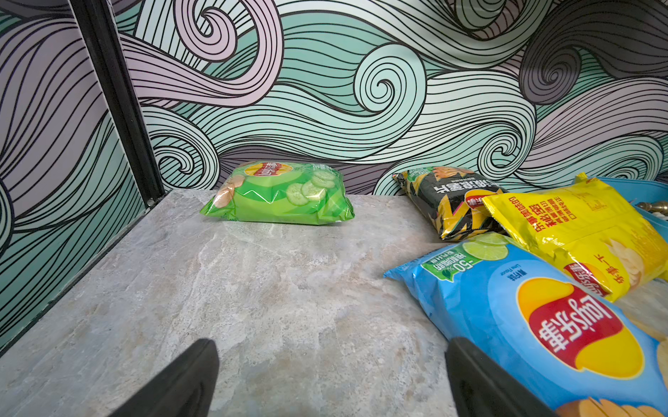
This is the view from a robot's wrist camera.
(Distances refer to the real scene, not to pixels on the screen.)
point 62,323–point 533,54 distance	75.2cm.
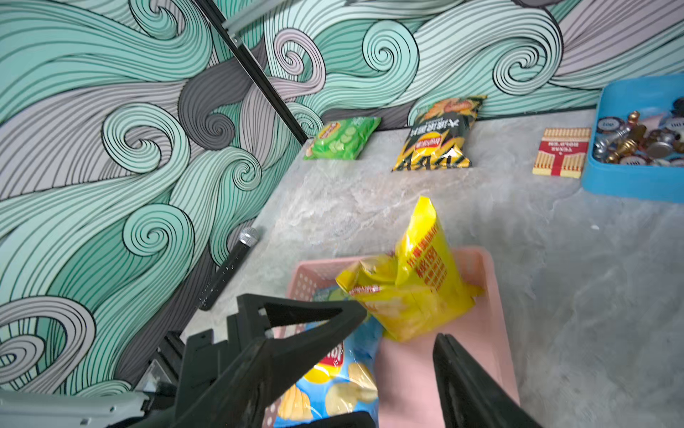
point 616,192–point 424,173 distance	29.6cm.
